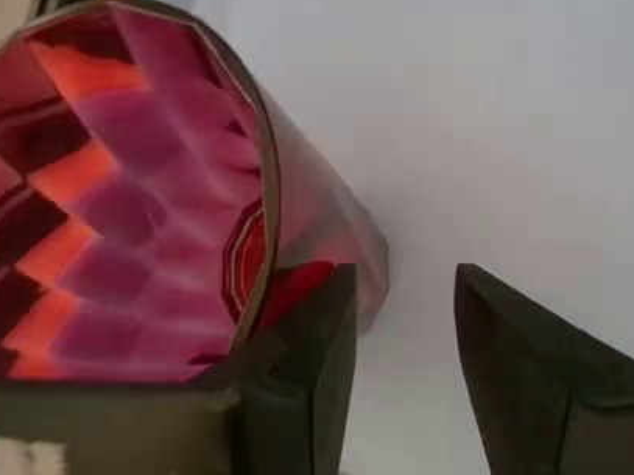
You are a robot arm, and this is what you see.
Input: Left of the end effector or right of it, where's the dark red cup at (x=89, y=193)?
Output: left
Input: Along the approach axis only, how far from the fingertips to the dark red cup at (x=89, y=193) in cm? Digits only.
Output: 2.4
